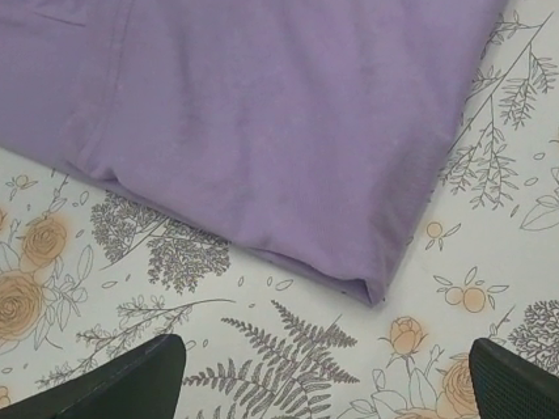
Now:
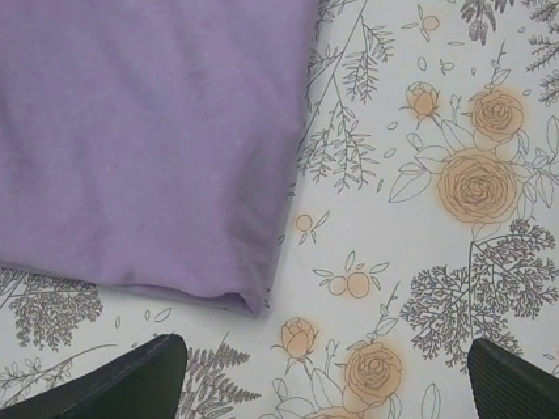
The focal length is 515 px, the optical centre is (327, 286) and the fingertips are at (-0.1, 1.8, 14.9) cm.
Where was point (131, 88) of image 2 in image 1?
[302, 70]
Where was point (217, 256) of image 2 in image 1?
[355, 243]
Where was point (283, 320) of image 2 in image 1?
[395, 316]
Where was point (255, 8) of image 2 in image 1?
[434, 18]
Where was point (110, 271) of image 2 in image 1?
[248, 233]
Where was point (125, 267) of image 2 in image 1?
[263, 233]
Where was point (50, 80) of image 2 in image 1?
[229, 48]
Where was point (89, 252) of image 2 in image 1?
[234, 211]
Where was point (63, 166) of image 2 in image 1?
[225, 129]
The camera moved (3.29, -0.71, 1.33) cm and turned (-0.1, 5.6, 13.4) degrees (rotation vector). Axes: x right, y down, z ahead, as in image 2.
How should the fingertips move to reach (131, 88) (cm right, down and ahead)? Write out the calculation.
In image 1: (302, 70)
Lens distortion: small
With the camera's turn undone = (302, 70) rotated by (0.1, -5.6, -13.4) degrees = (201, 84)
Shift in x = 201 − 131 = 70 px
Pixels from centre = 201 − 327 = -126 px
Depth = (focal length × move right − pixels from centre × move ahead) ÷ shift = (515 × 3.29 − (-126) × 1.33) ÷ 70 = (1694.35 − (-167.58)) ÷ 70 = 1861.93 ÷ 70 = 26.6 cm
Right of the camera = (x − centre x) × depth ÷ focal length = (131 − 327) × 26.6 ÷ 515 = -10.1 cm
Down from the camera = (y − centre y) × depth ÷ focal length = (88 − 286) × 26.6 ÷ 515 = -10.2 cm
From the fingertips = (right, down, depth) − fingertips = (-10.1, -10.2, 26.6) − (-0.1, 1.8, 14.9) = (-10.0, -12.0, 11.7) cm
Between the fingers? no
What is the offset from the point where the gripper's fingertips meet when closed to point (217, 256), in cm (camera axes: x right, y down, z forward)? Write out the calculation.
In image 1: (355, 243)
Lens distortion: small
With the camera's turn undone = (355, 243) rotated by (0.1, -5.6, -13.4) degrees = (294, 243)
Shift in x = 294 − 217 = 77 px
Pixels from centre = 294 − 327 = -33 px
Depth = (focal length × move right − pixels from centre × move ahead) ÷ shift = (515 × 3.29 − (-33) × 1.33) ÷ 77 = (1694.35 − (-43.89)) ÷ 77 = 1738.24 ÷ 77 = 22.6 cm
Right of the camera = (x − centre x) × depth ÷ focal length = (217 − 327) × 22.6 ÷ 515 = -4.8 cm
Down from the camera = (y − centre y) × depth ÷ focal length = (256 − 286) × 22.6 ÷ 515 = -1.3 cm
From the fingertips = (right, down, depth) − fingertips = (-4.8, -1.3, 22.6) − (-0.1, 1.8, 14.9) = (-4.7, -3.1, 7.7) cm
Between the fingers? no
